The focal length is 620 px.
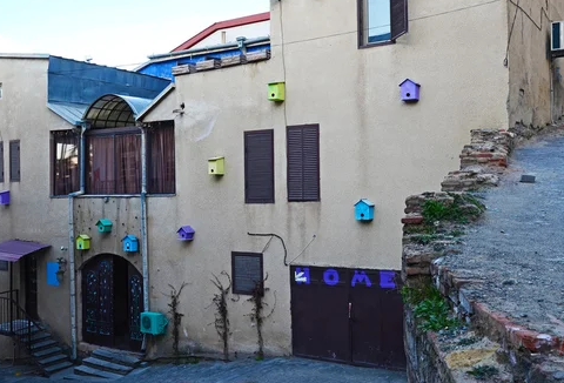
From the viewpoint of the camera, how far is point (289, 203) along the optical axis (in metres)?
12.2

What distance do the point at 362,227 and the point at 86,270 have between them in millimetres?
7582

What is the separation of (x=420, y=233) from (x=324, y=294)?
5330 millimetres

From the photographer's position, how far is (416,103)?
1083cm

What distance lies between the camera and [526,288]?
14.2 feet

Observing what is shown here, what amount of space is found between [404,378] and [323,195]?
11.7 feet

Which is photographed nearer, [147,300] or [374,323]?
[374,323]

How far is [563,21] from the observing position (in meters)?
15.1

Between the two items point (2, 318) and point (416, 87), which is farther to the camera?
point (2, 318)

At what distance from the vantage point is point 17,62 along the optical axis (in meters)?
16.7

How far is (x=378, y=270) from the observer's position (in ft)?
36.7

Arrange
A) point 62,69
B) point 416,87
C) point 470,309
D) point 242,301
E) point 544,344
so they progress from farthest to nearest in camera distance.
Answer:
point 62,69, point 242,301, point 416,87, point 470,309, point 544,344

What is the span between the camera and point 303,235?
12.0 m

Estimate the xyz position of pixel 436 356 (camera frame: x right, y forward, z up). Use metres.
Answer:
(0.96, 3.88, -1.03)

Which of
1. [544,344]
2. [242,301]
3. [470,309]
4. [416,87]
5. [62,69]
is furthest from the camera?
[62,69]

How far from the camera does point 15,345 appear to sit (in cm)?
1679

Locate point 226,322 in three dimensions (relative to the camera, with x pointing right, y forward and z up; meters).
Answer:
(-1.16, 12.94, -2.72)

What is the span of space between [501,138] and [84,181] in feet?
33.0

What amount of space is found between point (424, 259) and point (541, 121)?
27.7 ft

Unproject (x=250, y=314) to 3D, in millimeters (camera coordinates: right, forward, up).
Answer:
(-632, 12623, -2490)

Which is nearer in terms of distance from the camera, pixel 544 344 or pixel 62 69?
pixel 544 344

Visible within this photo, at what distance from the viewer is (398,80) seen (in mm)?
10998

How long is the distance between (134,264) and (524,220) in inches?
386
